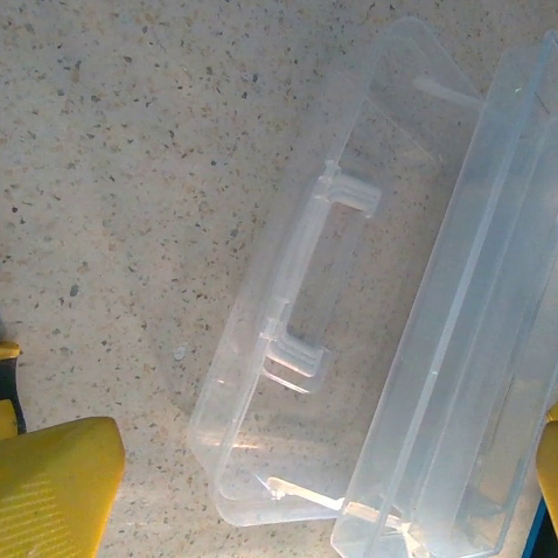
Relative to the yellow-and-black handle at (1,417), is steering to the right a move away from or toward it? away from
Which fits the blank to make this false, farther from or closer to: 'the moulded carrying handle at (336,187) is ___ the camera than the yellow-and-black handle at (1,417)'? closer to
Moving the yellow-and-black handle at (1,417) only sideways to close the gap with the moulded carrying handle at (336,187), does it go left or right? right
